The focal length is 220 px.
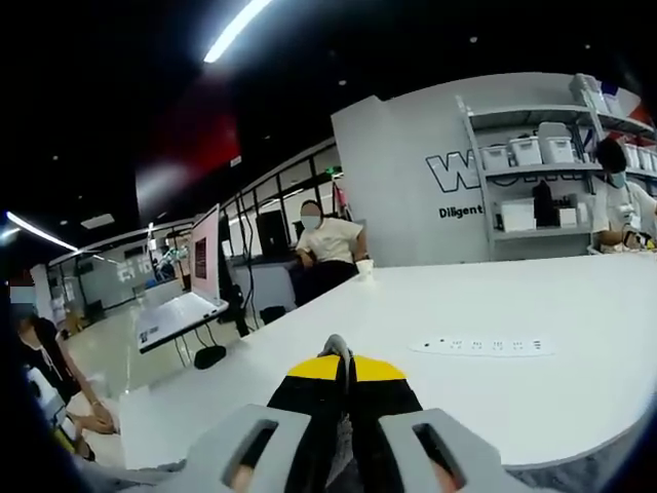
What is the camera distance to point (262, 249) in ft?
9.03

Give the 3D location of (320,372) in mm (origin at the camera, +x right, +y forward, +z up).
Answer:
(-9, 87, -52)

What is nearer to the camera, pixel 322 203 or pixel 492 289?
pixel 492 289

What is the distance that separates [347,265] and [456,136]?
1920mm

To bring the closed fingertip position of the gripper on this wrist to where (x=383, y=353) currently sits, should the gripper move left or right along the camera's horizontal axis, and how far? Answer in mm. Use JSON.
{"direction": "right", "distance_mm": 71}

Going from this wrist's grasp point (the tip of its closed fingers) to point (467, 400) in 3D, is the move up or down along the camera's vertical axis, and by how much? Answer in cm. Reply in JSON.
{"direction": "down", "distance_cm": 14.4}

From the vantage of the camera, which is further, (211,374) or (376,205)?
(376,205)

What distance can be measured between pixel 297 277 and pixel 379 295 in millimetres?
1454

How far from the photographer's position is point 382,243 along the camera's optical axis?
8.584ft

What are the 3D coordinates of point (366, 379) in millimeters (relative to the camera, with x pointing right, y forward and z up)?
(11, 81, -52)

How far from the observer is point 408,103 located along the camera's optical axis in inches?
82.70

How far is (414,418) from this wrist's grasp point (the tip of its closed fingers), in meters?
0.08

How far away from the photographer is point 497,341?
1.010ft

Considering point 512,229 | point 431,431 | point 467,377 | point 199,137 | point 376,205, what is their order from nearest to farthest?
point 431,431 → point 467,377 → point 199,137 → point 512,229 → point 376,205

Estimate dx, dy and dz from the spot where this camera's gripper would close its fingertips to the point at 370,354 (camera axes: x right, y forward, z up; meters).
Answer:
(0.046, 0.266, -0.139)

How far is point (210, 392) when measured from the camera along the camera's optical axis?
308mm

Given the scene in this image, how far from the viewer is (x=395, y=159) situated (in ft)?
7.50

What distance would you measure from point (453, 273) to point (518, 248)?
69.77 inches

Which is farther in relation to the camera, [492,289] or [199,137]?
[492,289]

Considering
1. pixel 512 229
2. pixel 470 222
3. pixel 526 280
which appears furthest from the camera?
pixel 470 222

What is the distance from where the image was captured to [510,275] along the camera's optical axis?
1.842 feet

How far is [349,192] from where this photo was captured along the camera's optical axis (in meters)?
2.67

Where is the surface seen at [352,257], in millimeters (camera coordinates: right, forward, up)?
(113, 2111, -10)

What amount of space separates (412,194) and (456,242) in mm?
766

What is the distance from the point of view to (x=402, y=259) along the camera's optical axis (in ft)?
8.35

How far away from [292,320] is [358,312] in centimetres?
20.5

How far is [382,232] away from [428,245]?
58.5cm
